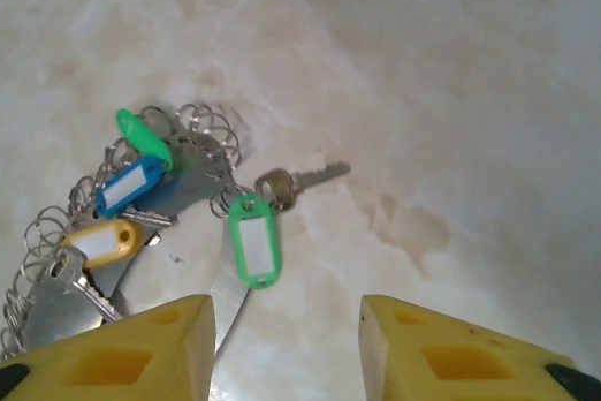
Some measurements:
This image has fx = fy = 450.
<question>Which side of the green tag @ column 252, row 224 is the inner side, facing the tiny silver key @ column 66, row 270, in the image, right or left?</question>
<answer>left</answer>
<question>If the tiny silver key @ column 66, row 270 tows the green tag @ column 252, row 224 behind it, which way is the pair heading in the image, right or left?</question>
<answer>left</answer>
